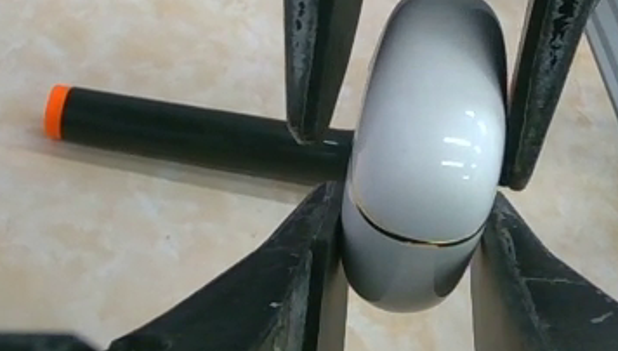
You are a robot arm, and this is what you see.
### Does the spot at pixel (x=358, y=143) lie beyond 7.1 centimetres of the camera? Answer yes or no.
yes

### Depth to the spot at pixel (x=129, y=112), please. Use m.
The camera is 0.468 metres from the spot at pixel (x=129, y=112).

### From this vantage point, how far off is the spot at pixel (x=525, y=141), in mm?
Roughly 114 millimetres from the viewpoint.

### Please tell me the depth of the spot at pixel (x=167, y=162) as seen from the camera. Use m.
The camera is 0.486 metres from the spot at pixel (x=167, y=162).

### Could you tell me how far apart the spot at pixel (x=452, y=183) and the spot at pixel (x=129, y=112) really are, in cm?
My estimate is 38.8 centimetres.

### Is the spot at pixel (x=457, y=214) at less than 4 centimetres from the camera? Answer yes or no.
no

